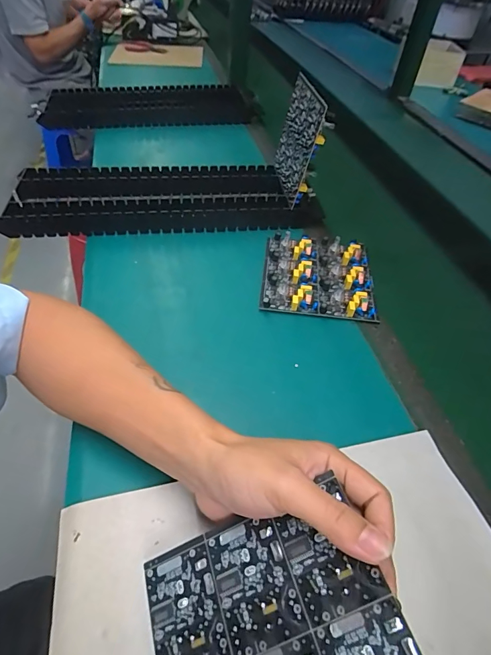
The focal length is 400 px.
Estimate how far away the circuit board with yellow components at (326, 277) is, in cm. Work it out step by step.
Edge pixels: (263, 269), (373, 282)
Physical size ≈ 13.6 cm
Apparent size = sqrt((373 - 263)^2 + (282 - 269)^2) = 111 px
Depth = focal length * physical size / apparent size = 400 * 13.6 / 111 = 49.0 cm
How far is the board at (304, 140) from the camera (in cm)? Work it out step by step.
Edge pixels: (300, 72), (291, 207)
Physical size ≈ 18.9 cm
Apparent size = sqrt((300 - 291)^2 + (207 - 72)^2) = 135 px
Depth = focal length * physical size / apparent size = 400 * 18.9 / 135 = 56.0 cm
